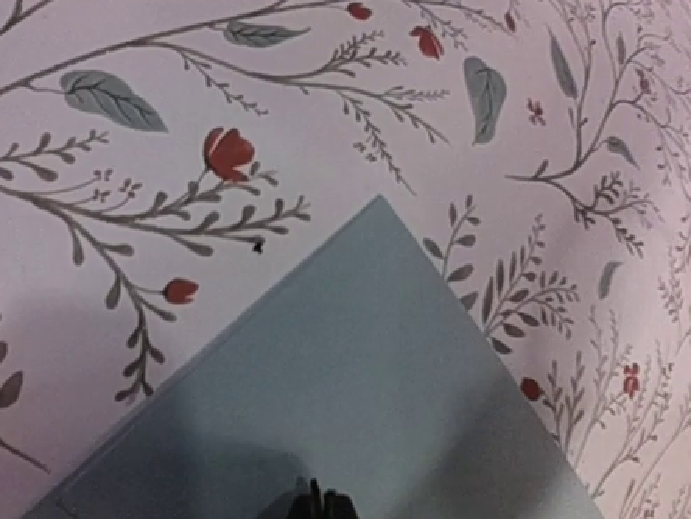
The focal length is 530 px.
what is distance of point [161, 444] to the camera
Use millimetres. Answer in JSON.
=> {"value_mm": 87}
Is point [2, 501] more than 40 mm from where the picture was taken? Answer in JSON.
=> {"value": true}
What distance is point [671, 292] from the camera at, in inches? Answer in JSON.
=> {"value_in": 8.1}
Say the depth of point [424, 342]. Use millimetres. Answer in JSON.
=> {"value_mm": 123}
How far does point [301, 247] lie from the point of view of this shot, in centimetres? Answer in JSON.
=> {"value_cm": 11.1}
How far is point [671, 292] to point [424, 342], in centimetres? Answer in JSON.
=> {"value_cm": 15.2}
